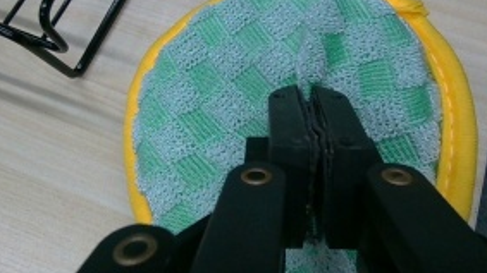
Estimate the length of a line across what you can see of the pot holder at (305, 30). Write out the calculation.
True span ≈ 13.4 cm
Opposite edges: (133, 81), (459, 63)
Span in pixels = √((459 − 133)² + (81 − 63)²) = 326 px
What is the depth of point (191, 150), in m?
0.13
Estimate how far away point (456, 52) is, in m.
0.18
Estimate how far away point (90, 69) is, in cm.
17.9
